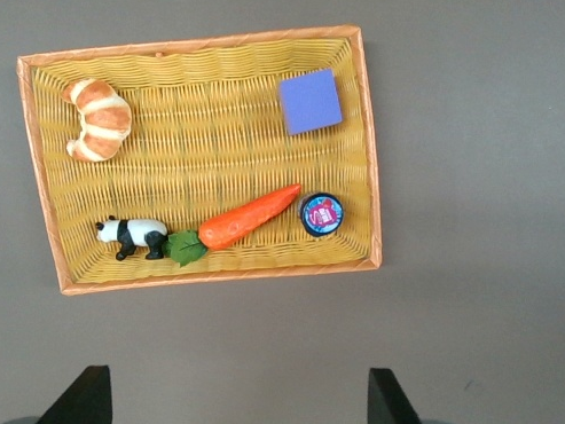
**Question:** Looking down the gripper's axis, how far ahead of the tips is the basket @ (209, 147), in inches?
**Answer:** About 16.5in.

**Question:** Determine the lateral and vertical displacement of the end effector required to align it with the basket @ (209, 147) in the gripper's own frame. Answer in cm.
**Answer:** 6.5cm to the left; 12.9cm up.

